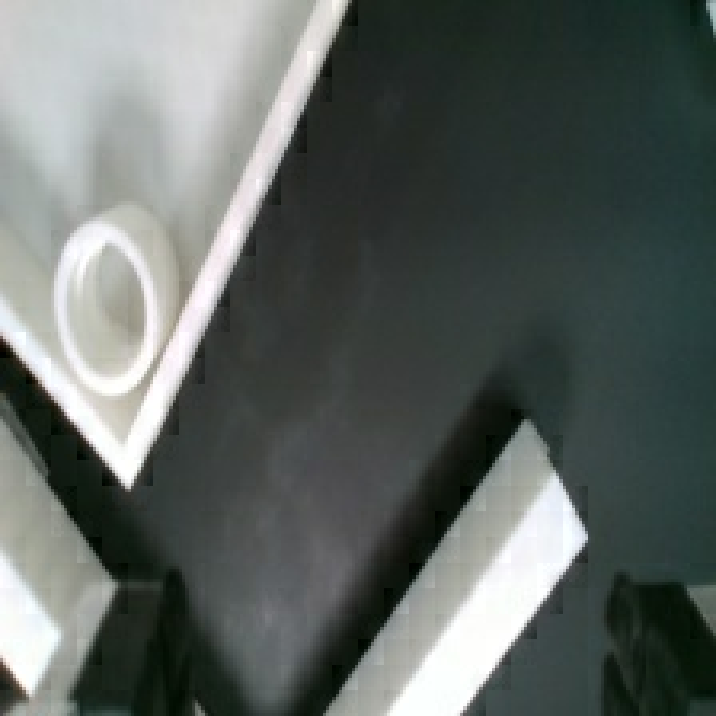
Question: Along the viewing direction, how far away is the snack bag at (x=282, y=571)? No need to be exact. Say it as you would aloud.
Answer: no snack bag in view

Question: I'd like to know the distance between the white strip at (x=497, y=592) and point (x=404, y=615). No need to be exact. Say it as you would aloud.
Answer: four centimetres

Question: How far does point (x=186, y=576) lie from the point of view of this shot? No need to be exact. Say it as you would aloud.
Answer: twenty-one centimetres

